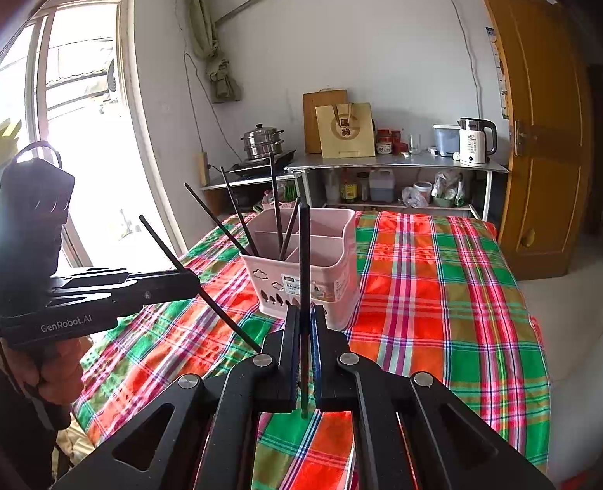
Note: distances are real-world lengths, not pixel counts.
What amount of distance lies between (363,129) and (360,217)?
0.839 metres

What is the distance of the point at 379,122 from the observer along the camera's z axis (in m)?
1.347

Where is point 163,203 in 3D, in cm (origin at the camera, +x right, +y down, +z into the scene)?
(-87.6, -26.9, 131.9)

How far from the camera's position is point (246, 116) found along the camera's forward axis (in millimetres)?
1616

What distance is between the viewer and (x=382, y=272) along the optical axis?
40.0cm

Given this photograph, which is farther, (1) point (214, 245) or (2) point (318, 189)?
(2) point (318, 189)

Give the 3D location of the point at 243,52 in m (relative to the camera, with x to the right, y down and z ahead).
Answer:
(-0.441, -1.466, 1.334)

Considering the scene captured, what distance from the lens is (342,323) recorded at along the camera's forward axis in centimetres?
31.4

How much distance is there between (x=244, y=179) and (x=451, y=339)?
4.405 ft

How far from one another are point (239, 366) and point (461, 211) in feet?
5.277

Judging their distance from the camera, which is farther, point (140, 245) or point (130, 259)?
point (140, 245)

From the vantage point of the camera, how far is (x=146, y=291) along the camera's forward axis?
12.4 cm

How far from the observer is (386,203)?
1458 mm

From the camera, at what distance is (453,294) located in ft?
1.036

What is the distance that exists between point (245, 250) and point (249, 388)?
0.903 feet

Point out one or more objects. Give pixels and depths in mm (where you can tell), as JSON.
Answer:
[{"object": "pink divided basket", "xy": [343, 279], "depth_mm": 286}, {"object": "window", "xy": [83, 128]}, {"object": "plaid-covered table", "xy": [459, 303], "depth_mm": 296}]

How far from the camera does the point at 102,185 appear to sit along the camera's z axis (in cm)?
266.8

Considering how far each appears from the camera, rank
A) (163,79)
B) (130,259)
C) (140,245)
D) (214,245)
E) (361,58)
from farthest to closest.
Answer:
(140,245)
(130,259)
(361,58)
(163,79)
(214,245)
